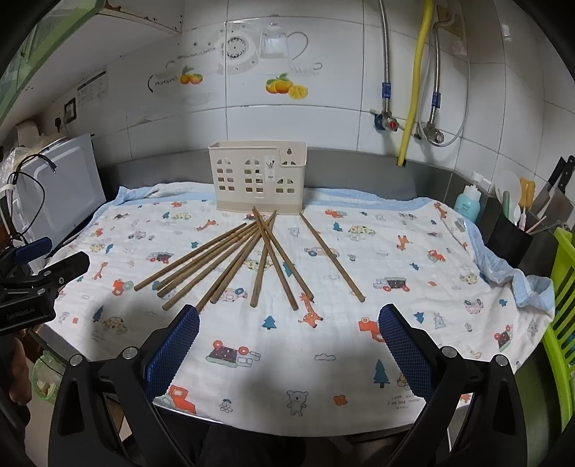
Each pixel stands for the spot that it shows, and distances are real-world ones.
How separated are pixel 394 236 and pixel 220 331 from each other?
0.350 m

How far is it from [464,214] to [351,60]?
0.450m

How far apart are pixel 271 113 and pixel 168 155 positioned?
0.979 ft

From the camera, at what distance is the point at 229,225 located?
1.388 ft

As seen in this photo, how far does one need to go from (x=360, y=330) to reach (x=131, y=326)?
294 mm

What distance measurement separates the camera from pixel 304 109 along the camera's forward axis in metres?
0.461

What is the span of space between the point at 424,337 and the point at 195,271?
0.316 metres

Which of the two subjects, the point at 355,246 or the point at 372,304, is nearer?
the point at 372,304

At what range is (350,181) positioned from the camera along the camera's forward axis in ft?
1.772

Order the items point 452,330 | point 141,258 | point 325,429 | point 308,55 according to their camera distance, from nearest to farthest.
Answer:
point 325,429
point 452,330
point 141,258
point 308,55

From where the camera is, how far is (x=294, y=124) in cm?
48.5

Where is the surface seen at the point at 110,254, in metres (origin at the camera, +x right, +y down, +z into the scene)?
(-0.353, 0.021, 0.338)

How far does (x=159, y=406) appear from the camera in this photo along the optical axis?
150 millimetres

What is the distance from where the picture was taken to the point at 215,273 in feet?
1.039

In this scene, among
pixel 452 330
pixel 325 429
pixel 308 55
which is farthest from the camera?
pixel 308 55

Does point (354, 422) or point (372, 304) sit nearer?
point (354, 422)

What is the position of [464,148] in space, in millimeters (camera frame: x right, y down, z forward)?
(509, -274, 434)

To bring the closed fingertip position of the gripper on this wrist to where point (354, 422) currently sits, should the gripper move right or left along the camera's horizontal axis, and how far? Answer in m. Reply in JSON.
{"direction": "right", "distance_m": 0.062}

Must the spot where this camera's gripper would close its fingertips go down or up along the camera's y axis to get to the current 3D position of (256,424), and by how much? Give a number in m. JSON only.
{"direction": "down", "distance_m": 0.128}

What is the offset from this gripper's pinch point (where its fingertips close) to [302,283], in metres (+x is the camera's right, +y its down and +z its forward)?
(0.020, 0.017, 0.169)

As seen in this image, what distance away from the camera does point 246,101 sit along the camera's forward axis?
45.3 centimetres

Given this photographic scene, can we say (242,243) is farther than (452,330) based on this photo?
Yes

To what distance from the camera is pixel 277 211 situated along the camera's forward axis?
45.8 centimetres

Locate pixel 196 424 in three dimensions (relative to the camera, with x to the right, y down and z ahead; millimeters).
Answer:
(-91, 181, 153)

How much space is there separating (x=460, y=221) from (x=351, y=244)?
0.290m

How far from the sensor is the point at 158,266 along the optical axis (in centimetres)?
32.2

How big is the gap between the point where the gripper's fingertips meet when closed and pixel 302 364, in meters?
0.119
